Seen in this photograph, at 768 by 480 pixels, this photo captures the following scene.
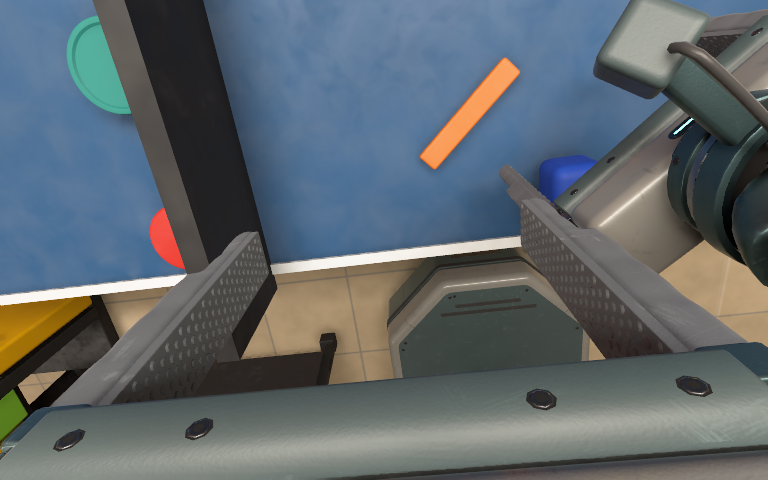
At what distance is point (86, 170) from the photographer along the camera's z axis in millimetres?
434

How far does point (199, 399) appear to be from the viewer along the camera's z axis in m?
0.08

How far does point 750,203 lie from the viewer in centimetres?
14.2

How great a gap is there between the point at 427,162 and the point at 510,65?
11.6cm

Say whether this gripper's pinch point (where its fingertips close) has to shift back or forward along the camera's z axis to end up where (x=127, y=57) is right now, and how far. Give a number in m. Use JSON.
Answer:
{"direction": "forward", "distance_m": 0.064}

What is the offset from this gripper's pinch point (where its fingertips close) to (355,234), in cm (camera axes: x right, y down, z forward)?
(-3.4, -0.5, 24.8)

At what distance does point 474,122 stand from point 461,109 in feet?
0.06

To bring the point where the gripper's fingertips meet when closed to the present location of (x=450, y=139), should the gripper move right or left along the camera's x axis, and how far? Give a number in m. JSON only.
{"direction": "right", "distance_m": 0.063}

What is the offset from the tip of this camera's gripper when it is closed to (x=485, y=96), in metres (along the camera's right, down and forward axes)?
(0.093, -0.135, 0.184)

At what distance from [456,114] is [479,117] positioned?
0.02 meters

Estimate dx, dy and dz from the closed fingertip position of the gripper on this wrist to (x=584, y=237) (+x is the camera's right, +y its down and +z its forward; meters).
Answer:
(0.069, 0.000, -0.060)

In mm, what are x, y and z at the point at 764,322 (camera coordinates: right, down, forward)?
(1273, 276, 1389)

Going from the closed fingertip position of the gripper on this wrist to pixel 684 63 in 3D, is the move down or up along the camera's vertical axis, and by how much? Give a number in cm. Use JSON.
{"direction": "up", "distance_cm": 5.8}

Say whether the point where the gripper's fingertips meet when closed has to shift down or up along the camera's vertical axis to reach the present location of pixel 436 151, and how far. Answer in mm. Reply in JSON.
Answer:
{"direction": "up", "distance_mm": 87}

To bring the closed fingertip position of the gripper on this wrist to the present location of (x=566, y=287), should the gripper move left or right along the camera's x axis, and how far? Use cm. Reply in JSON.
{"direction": "right", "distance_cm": 6.3}

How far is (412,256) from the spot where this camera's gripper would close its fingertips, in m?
0.25

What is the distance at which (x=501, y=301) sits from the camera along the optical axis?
1.08 metres

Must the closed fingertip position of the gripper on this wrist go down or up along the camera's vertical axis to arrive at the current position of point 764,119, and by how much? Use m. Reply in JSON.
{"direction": "up", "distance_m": 0.036}

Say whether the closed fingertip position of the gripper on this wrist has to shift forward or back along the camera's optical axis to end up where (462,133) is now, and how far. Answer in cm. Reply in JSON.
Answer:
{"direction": "forward", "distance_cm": 19.7}

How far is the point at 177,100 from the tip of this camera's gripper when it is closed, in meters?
0.21
